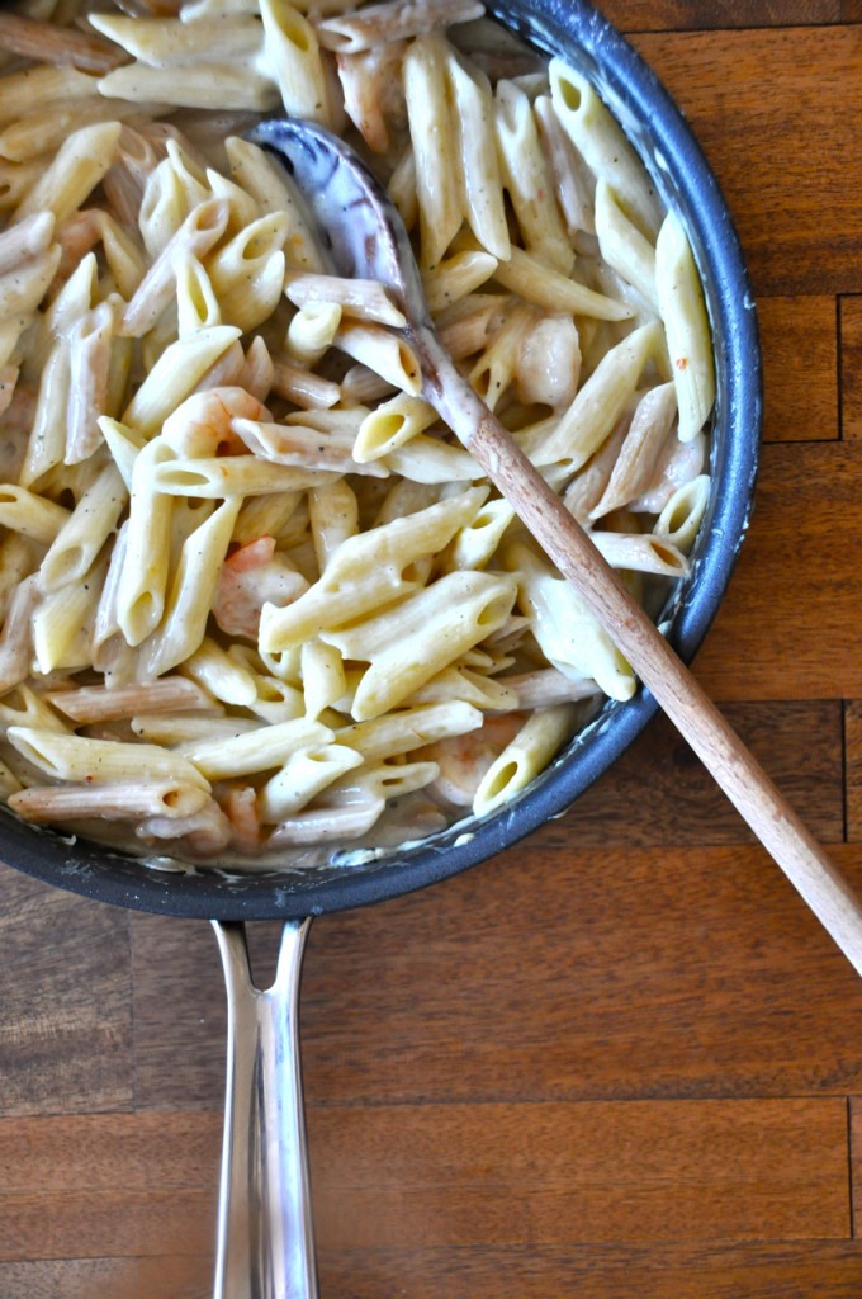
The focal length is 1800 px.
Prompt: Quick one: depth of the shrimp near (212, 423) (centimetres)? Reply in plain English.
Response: The photo places the shrimp near (212, 423) at a depth of 56.1 centimeters.

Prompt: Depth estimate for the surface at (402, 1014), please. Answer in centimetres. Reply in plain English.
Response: The distance between the lens and the surface at (402, 1014) is 61.6 centimeters.

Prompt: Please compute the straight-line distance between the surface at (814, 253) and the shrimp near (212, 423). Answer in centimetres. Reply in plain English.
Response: The 3D distance between the surface at (814, 253) and the shrimp near (212, 423) comes to 20.7 centimeters.

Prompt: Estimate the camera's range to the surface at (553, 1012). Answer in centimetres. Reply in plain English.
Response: The surface at (553, 1012) appears at a camera distance of 61.6 centimeters.

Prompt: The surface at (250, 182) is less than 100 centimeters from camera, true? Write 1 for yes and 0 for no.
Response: 1

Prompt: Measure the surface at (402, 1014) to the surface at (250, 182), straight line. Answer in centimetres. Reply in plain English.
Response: The straight-line distance between the surface at (402, 1014) and the surface at (250, 182) is 28.1 centimeters.

